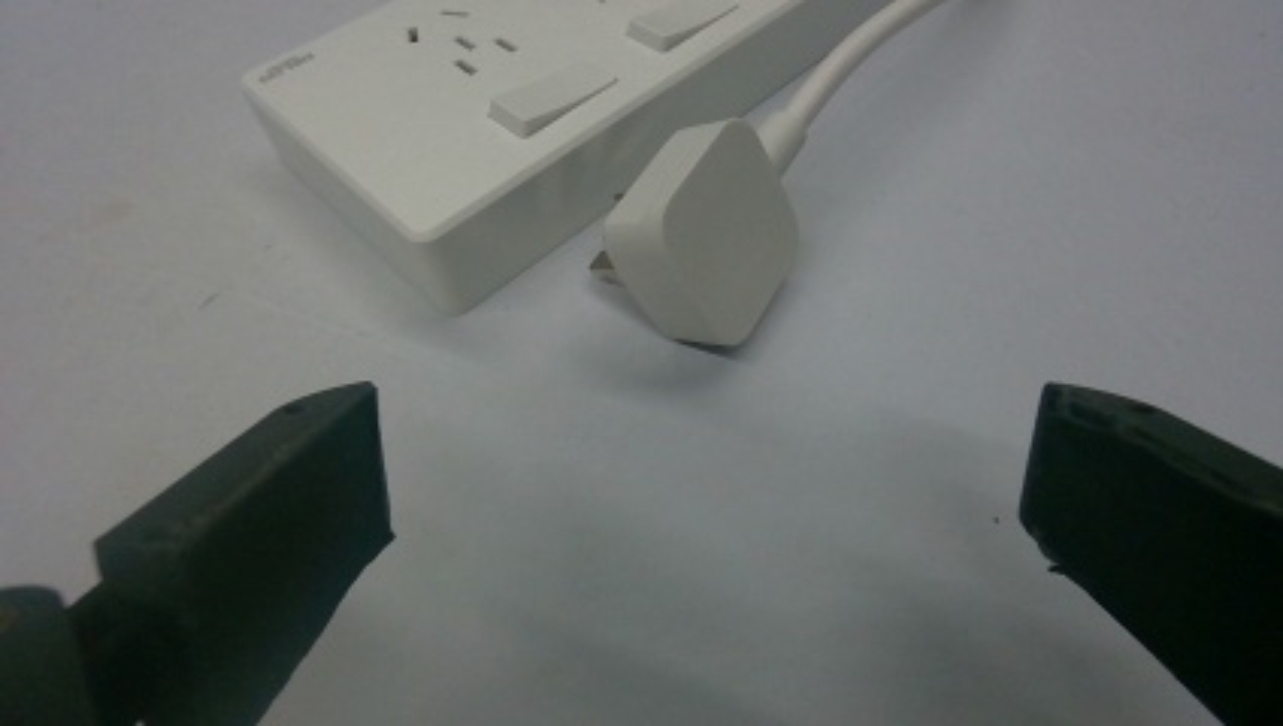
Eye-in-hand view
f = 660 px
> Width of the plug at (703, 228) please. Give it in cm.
Looks like 3.7 centimeters.
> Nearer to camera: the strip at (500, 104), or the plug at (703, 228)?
The plug sits closer.
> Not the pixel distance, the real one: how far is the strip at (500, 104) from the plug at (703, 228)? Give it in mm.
Just about 61 millimeters.
